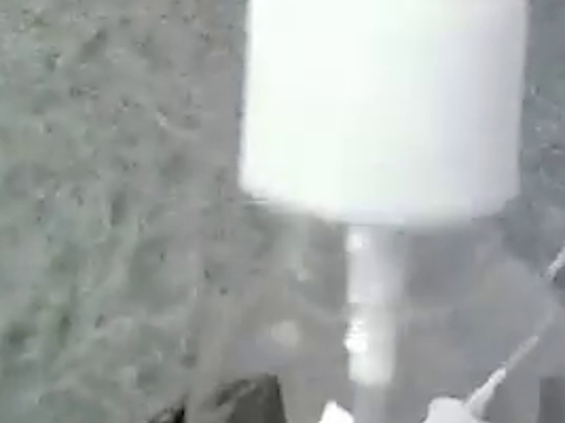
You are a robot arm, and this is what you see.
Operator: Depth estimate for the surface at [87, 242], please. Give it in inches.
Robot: Maybe 14.2 in.
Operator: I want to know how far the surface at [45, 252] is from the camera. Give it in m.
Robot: The surface at [45, 252] sits about 0.359 m away.
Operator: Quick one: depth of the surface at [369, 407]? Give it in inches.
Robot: It's 3.8 in away.
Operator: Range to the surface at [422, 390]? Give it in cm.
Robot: Around 9.7 cm.
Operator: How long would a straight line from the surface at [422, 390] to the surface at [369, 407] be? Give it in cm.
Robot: Somewhere around 0.6 cm.
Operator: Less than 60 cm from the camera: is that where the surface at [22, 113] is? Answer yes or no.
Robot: Yes
